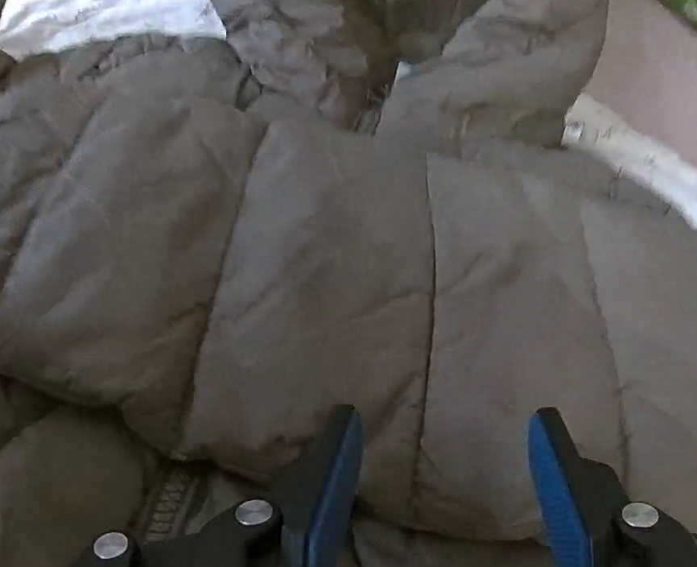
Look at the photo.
The spot at (x=112, y=35): how much farther than the spot at (x=176, y=304)?
Answer: about 20.8 cm
So how far away from us is the spot at (x=34, y=381) in this picture?
Answer: about 12.9 cm
Depth of the spot at (x=77, y=300) from the viewer?
Answer: about 13.5 cm
Looking at this photo, is the spot at (x=245, y=196) or the spot at (x=314, y=523) farther from where the picture was taken?
Answer: the spot at (x=245, y=196)
Give the depth of the spot at (x=242, y=471) relative to the camera.
Answer: about 13.2 cm
what is distance between the spot at (x=176, y=304) and the spot at (x=77, y=300)
Answer: about 3.2 cm
